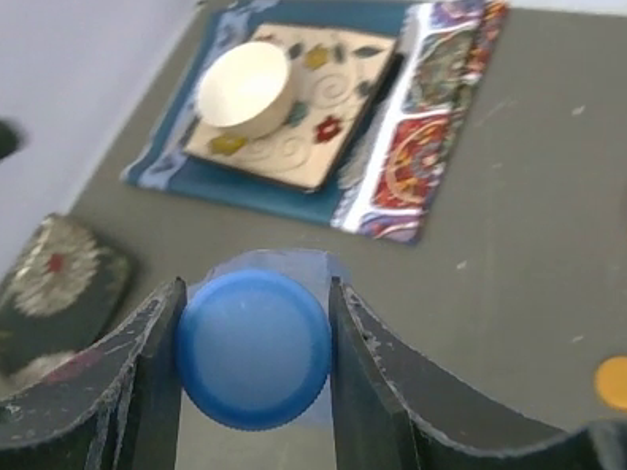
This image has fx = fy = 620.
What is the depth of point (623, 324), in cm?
48.2
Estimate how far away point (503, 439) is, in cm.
6.4
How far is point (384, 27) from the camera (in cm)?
73.7
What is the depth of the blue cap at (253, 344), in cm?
12.4
